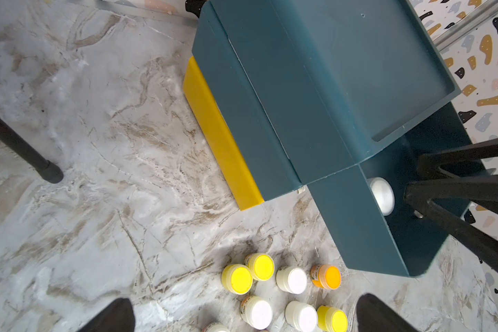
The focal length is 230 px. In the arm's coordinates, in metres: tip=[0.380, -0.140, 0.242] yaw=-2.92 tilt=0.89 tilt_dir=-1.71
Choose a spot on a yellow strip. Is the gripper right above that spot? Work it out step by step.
Yellow strip: pixel (221, 142)
Spot straight below the gripper: (172, 280)
Gap right in the image ~ 0.042 m
Gap up in the image ~ 0.163 m
Image right, in the arm's axes = (cos(yaw), sin(yaw)) = (cos(-2.92), sin(-2.92)) = (-0.976, -0.220)
Image up, in the arm's axes = (-sin(yaw), cos(yaw)) = (0.220, -0.976)
Move = gap right * image right + gap up * image up = 0.042 * (-0.976, -0.220) + 0.163 * (0.220, -0.976) = (-0.005, -0.168) m
New position = tip + move = (0.380, -0.140) + (-0.005, -0.168) = (0.375, -0.308) m
Distance to move = sqrt((-0.005)**2 + (-0.168)**2) = 0.168 m
Lined up (within 0.02 m)? 0.168 >= 0.02, so no
